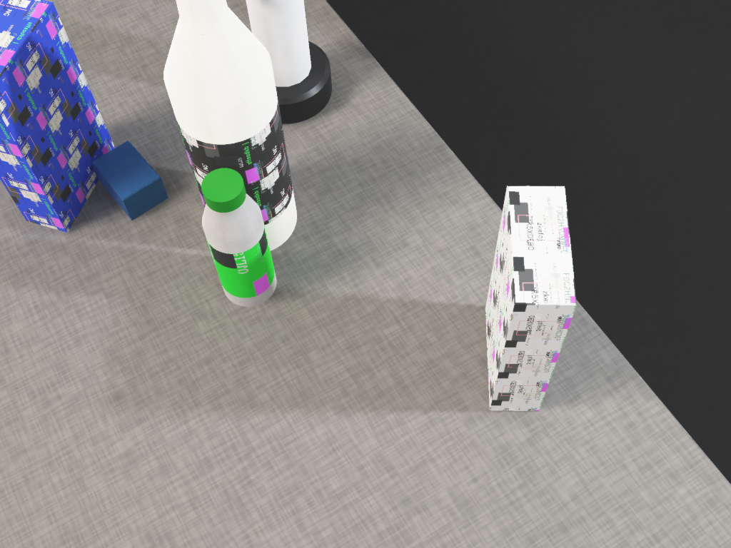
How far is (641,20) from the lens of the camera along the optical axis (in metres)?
1.950

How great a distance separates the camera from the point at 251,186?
2.274 ft

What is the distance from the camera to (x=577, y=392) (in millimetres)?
701

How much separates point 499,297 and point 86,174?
0.391 meters

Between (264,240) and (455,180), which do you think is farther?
(455,180)

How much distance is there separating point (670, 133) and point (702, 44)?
261 mm

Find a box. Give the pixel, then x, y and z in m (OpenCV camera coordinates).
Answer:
[528, 297], at (0.099, 0.014, 0.550)

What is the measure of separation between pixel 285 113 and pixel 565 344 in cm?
32.8

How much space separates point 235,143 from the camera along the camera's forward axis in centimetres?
64.7

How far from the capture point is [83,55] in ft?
2.954

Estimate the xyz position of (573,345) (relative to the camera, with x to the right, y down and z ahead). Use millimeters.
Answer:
(166, 57, 722)

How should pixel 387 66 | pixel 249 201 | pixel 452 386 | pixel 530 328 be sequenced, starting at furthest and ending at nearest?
pixel 387 66 → pixel 452 386 → pixel 249 201 → pixel 530 328

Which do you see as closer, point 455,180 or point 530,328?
point 530,328

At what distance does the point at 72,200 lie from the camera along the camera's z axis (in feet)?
2.575

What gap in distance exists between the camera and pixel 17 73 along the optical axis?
66.3 centimetres

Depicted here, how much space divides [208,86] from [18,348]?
0.948ft

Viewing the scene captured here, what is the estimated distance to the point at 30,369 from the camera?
0.726 m

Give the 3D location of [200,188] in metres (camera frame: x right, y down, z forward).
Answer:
(-0.132, -0.068, 0.719)
